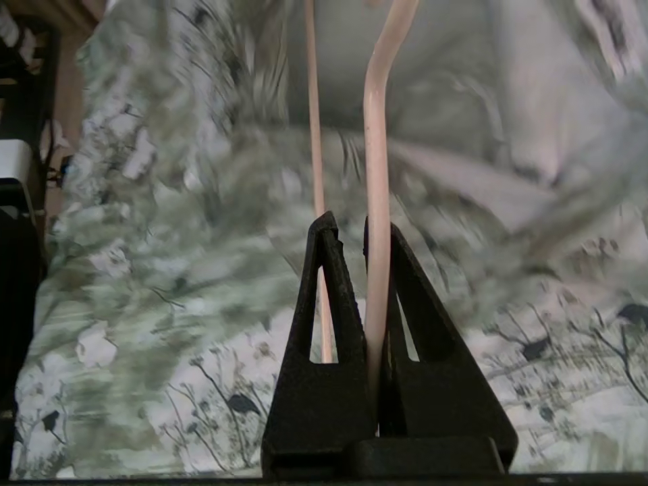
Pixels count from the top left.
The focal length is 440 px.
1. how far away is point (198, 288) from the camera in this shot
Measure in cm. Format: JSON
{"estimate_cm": 35.0}
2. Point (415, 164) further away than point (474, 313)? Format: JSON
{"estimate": true}
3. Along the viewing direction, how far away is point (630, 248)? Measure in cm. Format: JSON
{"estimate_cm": 27.7}
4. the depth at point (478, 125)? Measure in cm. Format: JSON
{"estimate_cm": 33.1}
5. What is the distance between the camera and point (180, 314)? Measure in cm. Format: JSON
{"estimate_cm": 34.4}
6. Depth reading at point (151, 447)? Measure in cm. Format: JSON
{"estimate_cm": 30.1}
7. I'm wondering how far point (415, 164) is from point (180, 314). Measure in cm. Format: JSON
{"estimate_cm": 21.5}
